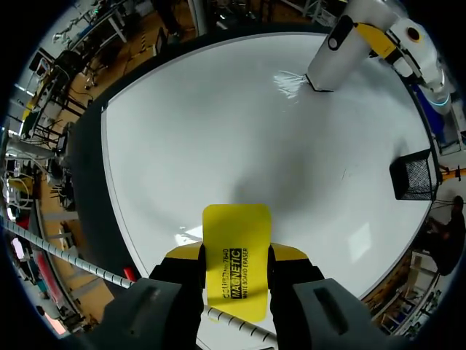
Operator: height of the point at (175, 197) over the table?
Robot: Roughly 0.0 cm.
